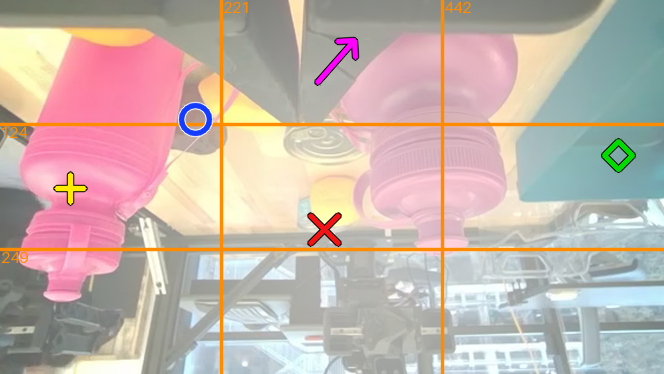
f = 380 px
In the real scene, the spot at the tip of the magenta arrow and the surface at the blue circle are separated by 12 inches, point to point.
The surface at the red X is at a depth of 23 inches.
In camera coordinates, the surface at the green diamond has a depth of 18 inches.
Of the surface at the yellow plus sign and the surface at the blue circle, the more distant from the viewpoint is the surface at the blue circle.
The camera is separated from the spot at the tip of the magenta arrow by 2 inches.
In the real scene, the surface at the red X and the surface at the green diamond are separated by 16 inches, point to point.
